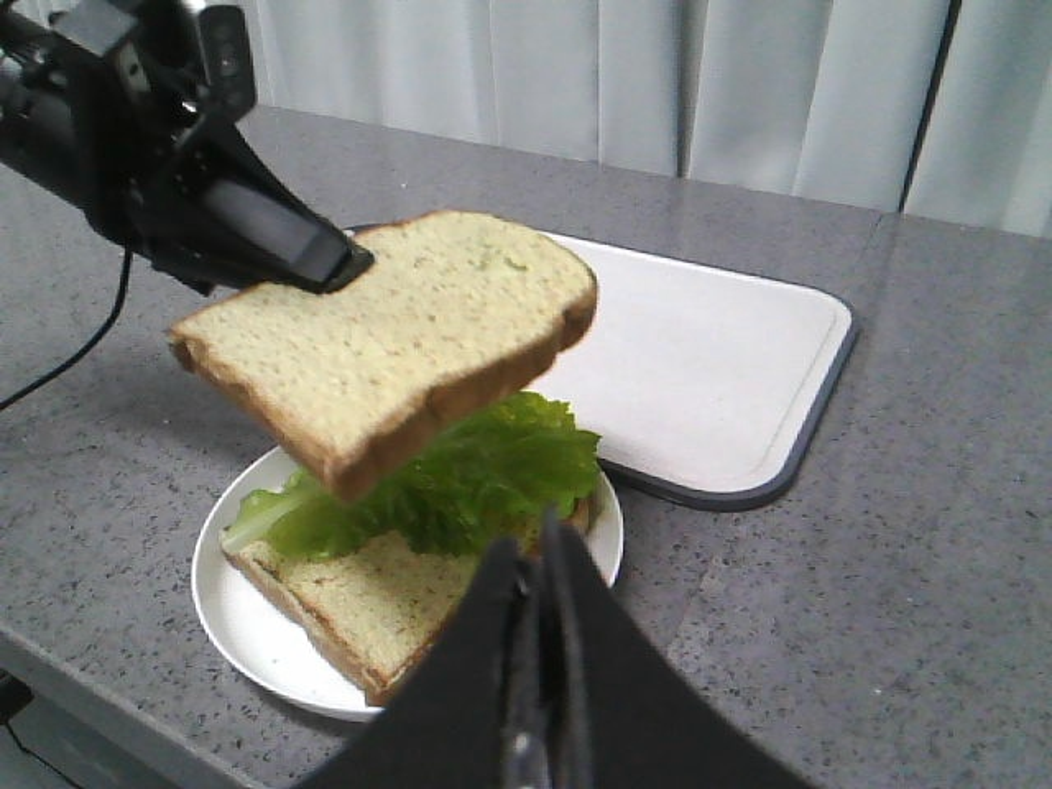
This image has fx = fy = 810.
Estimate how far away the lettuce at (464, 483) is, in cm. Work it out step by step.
Actual size ≈ 14.6 cm
Edges: (277, 549), (597, 438)
Apparent size = √((597 - 277)² + (549 - 438)²) = 339 px
Distance from the camera = focal length × actual size / apparent size = 810 × 14.6 / 339 = 34.9 cm
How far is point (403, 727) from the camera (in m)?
0.07
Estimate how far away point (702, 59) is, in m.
0.70
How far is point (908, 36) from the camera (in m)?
0.62
